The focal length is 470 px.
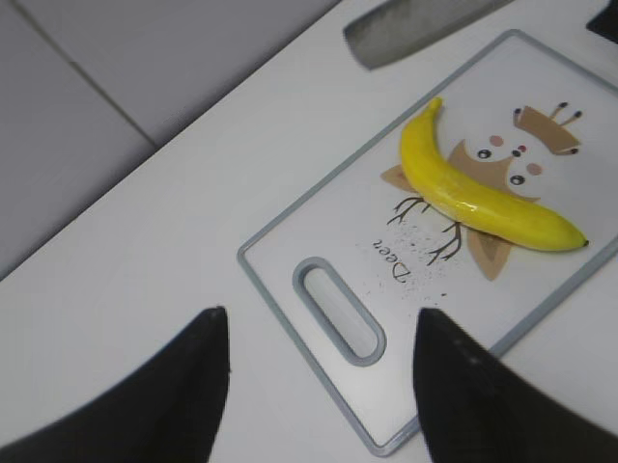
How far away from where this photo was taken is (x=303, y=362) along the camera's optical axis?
1.364 ft

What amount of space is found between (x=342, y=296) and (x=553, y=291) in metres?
0.172

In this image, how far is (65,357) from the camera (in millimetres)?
490

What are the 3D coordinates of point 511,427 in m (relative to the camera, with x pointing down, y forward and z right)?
(0.031, 0.070, 0.029)

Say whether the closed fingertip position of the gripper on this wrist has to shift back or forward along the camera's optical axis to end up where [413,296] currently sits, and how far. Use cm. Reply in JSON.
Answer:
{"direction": "forward", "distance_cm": 28.6}

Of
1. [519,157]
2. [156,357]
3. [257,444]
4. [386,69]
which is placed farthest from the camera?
[386,69]

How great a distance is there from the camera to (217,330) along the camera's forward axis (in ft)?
0.347

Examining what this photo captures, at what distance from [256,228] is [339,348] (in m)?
0.152

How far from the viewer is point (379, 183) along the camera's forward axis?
1.511 ft

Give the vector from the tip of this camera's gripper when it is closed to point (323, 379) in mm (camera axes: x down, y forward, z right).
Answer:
(105, 281, 7)

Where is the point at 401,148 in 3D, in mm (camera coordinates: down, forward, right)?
(-63, 437, 82)

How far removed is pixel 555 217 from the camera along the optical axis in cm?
37.1

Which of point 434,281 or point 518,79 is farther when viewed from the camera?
point 518,79

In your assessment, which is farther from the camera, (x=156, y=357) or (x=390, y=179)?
(x=390, y=179)

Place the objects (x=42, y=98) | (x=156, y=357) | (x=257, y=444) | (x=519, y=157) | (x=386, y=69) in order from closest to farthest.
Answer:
1. (x=156, y=357)
2. (x=257, y=444)
3. (x=519, y=157)
4. (x=42, y=98)
5. (x=386, y=69)

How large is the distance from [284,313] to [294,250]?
6.2 centimetres

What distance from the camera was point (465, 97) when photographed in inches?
18.59

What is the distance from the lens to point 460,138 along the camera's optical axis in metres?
0.454

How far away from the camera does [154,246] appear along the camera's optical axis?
51.5cm

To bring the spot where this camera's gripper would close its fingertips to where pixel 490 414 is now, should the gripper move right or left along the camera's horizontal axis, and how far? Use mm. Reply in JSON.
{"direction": "right", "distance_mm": 25}

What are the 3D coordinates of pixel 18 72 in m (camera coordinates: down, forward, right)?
(-0.130, 0.432, -0.265)

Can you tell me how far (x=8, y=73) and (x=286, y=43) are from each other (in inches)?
11.87

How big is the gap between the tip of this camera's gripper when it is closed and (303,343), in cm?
30.7

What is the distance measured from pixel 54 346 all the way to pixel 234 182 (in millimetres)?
253

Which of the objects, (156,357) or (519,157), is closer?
(156,357)

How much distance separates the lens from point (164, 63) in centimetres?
51.1

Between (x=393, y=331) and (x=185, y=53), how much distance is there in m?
0.363
